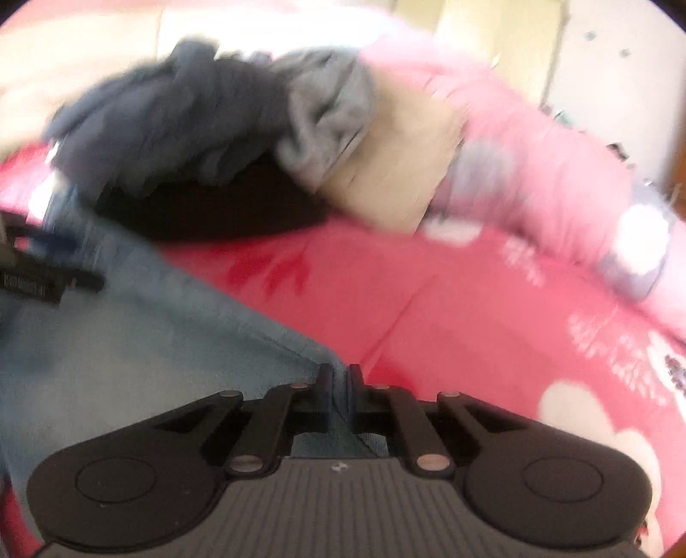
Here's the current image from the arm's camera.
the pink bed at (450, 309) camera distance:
31.8 centimetres
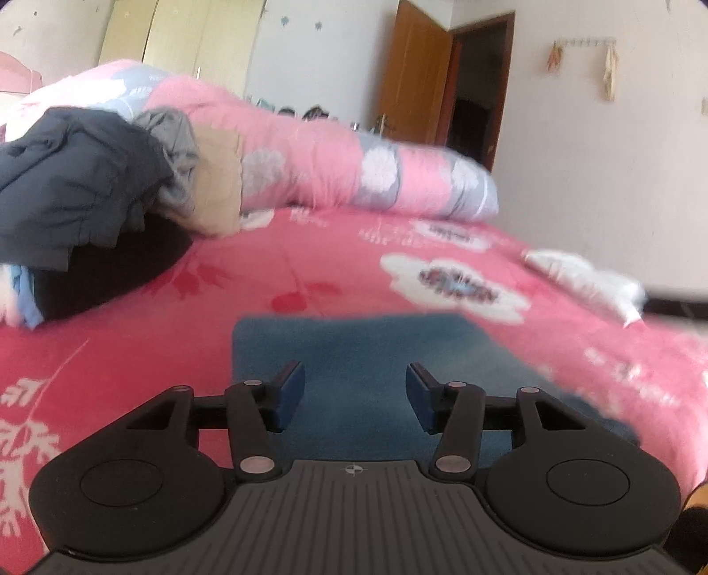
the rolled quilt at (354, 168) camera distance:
79.2 centimetres
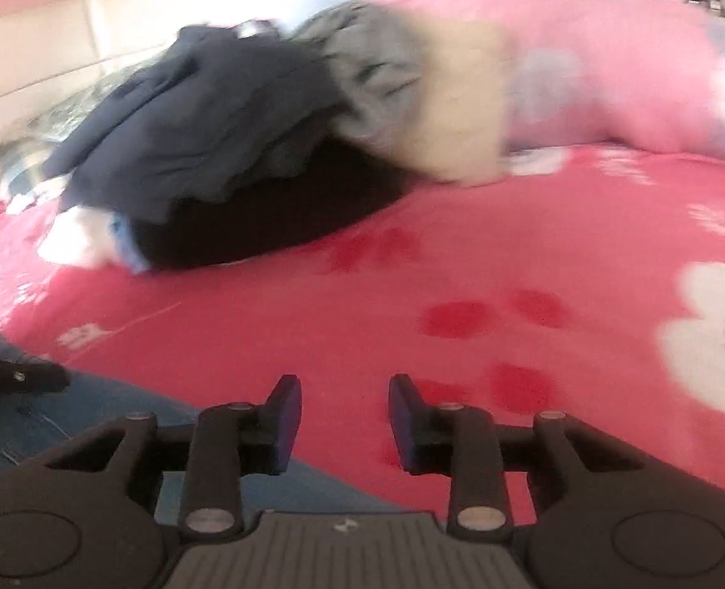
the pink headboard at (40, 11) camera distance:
76.2 centimetres
